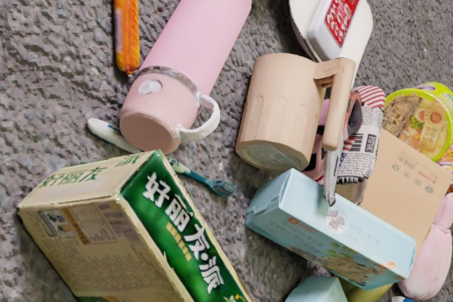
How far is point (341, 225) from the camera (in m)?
0.80
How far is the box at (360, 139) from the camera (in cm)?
94.1
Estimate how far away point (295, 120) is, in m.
0.77
